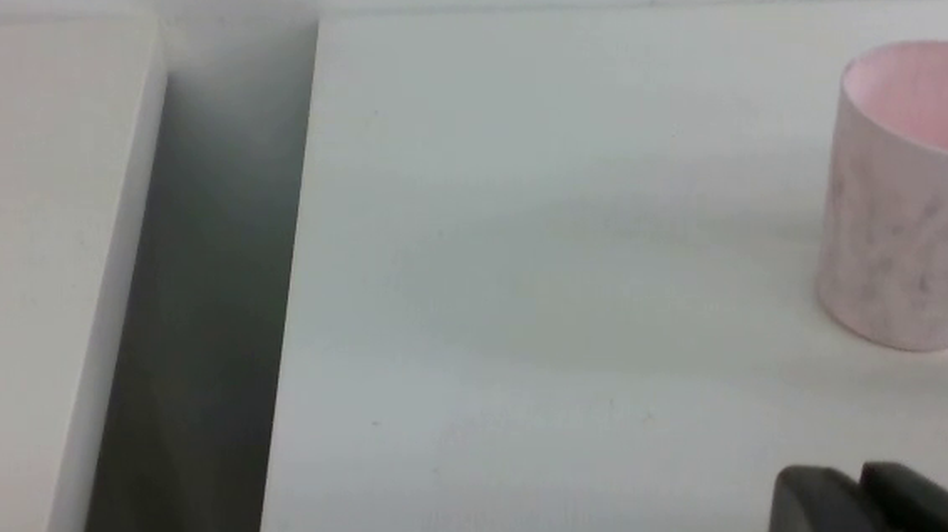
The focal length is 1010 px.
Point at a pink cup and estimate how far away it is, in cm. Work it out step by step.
Pixel: (903, 275)
Endpoints: (903, 44), (903, 348)
Size in the image = 348 - 44 = 304 px
True size: about 10.3 cm
Distance from the camera = focal length * true size / size in the image = 1010 * 10.3 / 304 = 34.2 cm
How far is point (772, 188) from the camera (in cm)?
43.4
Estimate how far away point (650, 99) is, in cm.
49.4
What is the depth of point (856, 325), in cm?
35.3
